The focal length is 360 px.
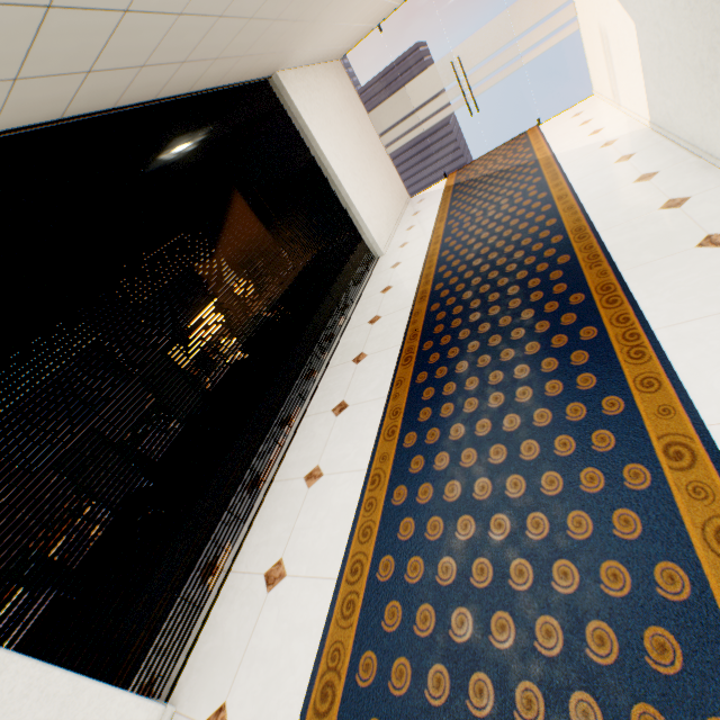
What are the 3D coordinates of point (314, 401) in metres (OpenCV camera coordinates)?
(-0.49, 0.44, 3.88)

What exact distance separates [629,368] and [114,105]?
4.17 meters

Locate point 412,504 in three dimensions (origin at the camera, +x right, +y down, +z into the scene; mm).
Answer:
(323, 893, 2223)

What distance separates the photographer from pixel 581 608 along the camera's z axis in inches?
56.5

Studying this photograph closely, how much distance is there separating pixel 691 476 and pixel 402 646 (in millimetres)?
1494

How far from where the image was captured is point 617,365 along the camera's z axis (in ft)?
7.07

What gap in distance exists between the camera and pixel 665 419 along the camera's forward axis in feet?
5.85

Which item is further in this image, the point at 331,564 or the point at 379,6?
the point at 379,6

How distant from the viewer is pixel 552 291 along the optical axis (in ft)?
9.84

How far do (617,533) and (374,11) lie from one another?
7458 millimetres

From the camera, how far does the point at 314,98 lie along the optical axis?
577 centimetres

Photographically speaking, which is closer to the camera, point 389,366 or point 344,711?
point 344,711

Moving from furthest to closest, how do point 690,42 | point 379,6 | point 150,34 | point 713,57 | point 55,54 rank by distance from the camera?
point 379,6 → point 690,42 → point 713,57 → point 150,34 → point 55,54

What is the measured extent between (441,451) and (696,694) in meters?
1.44

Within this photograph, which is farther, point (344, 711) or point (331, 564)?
point (331, 564)

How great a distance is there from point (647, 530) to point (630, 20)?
527 centimetres

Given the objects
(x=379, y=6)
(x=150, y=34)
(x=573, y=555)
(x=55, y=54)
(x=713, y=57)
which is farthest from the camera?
(x=379, y=6)

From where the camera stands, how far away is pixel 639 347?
2162 millimetres

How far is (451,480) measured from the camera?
219 cm

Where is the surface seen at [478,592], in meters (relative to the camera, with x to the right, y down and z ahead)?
(0.55, 1.08, 1.67)

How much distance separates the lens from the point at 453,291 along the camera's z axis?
12.9ft

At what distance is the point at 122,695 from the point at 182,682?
0.38 meters

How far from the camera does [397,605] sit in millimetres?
1827
